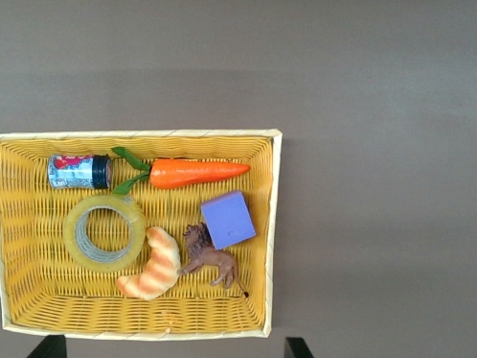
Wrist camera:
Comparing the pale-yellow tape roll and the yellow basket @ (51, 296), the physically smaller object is the pale-yellow tape roll.
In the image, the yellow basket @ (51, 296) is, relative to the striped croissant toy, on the left.
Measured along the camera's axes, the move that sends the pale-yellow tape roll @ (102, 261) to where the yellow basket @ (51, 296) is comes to 10 centimetres left, 6 centimetres down and 6 centimetres forward.
